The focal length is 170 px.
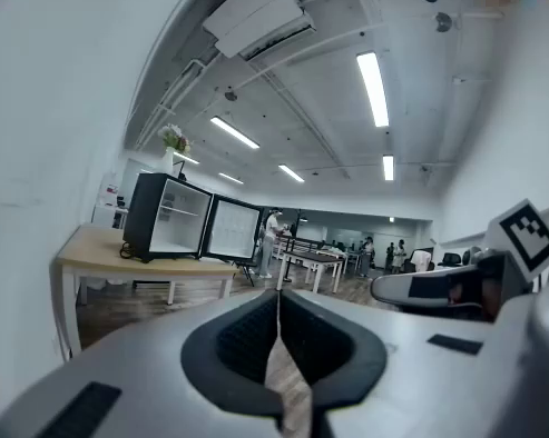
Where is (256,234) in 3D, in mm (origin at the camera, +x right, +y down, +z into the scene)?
(-146, 124, 1361)

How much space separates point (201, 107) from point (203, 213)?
12.357 ft

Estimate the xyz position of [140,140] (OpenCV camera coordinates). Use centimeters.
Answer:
(-390.7, -222.3, 381.4)

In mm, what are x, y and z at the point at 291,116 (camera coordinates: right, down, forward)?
(373, -2325, 3366)

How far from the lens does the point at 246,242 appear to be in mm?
1327

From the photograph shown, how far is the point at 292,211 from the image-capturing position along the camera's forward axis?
5.492 m

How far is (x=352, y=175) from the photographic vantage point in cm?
523.0

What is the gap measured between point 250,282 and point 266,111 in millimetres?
3745

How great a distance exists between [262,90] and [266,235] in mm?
3095

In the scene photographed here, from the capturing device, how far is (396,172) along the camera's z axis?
165.45 inches

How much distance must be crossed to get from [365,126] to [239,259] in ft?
11.694

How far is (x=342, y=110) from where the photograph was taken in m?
2.748

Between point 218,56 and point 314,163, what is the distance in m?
4.345

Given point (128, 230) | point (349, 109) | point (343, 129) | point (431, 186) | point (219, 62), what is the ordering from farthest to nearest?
point (431, 186), point (343, 129), point (349, 109), point (219, 62), point (128, 230)

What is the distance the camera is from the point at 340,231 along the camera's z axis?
550.8 centimetres

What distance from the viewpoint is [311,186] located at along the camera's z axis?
560.4 cm

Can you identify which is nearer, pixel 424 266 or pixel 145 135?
pixel 424 266

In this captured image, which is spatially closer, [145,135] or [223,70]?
[223,70]

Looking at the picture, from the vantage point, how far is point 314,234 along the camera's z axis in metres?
5.602

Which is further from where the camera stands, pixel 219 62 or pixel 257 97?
pixel 257 97

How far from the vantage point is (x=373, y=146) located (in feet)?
11.488

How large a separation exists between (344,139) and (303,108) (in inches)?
55.45

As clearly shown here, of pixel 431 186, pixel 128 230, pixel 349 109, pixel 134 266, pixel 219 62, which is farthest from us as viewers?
pixel 431 186
